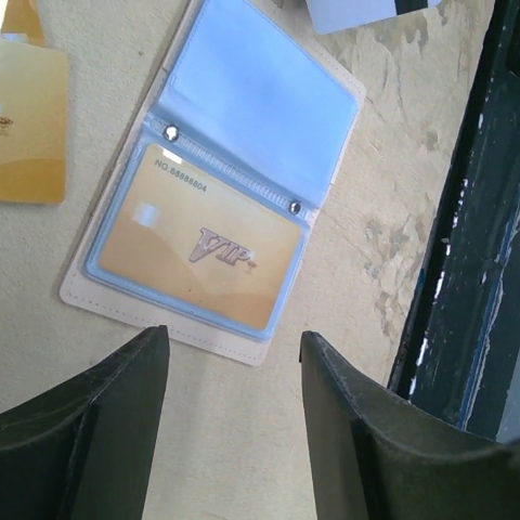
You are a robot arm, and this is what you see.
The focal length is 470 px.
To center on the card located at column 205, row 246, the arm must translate left.
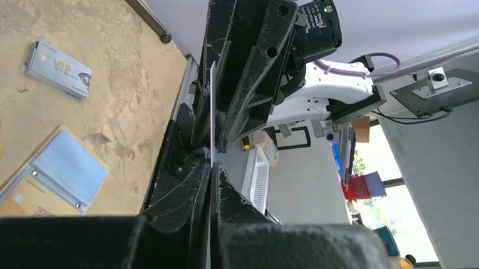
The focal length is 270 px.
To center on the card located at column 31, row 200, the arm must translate left.
